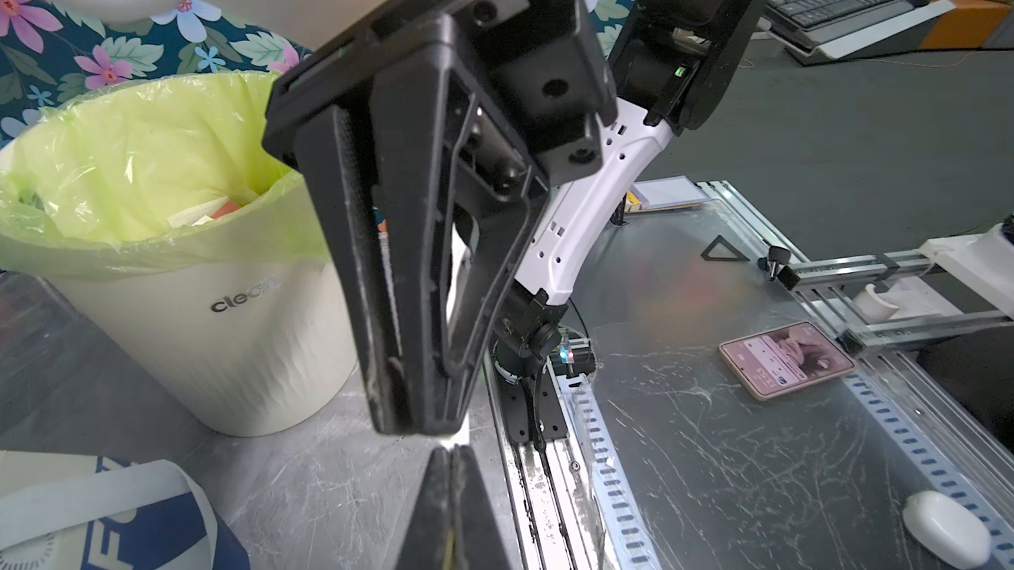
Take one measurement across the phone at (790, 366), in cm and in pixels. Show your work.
True size ≈ 8.7 cm
Edges: (778, 328), (798, 389)
Apparent size = √((798 − 778)² + (389 − 328)²) = 64 px
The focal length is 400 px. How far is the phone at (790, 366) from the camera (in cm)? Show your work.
Depth = focal length × true size / apparent size = 400 × 8.7 / 64 = 54.4 cm
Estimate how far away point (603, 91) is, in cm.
12.4
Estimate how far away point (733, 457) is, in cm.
45.8
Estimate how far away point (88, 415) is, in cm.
47.3
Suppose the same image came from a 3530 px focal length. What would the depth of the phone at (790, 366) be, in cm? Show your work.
Depth = focal length × true size / apparent size = 3530 × 8.7 / 64 = 479.9 cm
